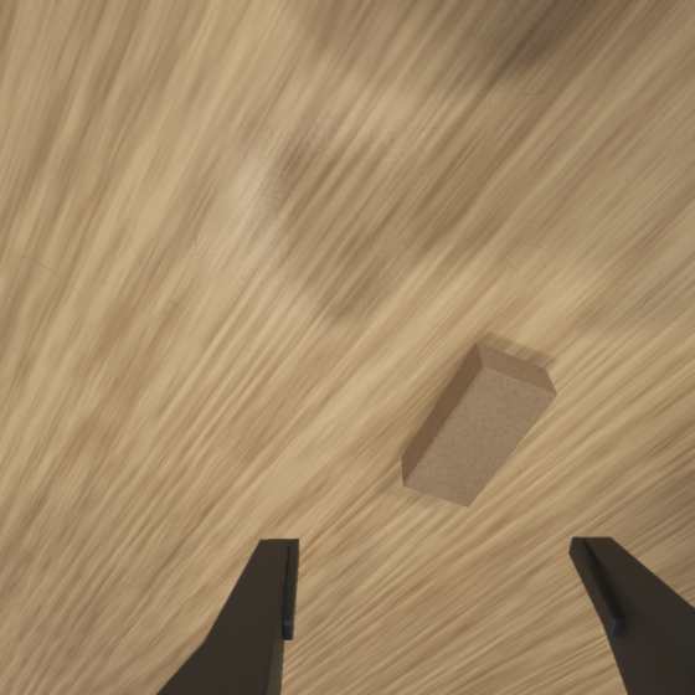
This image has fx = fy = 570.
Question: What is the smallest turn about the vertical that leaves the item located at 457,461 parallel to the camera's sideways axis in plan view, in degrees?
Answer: 68°

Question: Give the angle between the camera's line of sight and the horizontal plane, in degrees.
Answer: 57°

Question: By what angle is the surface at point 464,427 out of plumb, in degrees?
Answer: 90°

